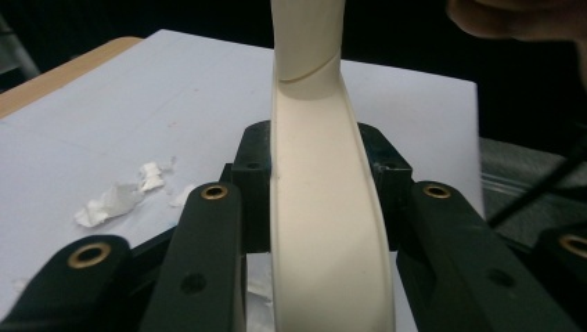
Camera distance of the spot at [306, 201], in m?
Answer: About 0.078 metres from the camera.
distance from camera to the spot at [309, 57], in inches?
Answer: Around 3.9 inches.
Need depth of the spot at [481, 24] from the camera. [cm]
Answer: About 13.5 centimetres from the camera.
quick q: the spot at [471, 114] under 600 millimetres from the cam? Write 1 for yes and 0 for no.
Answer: 1
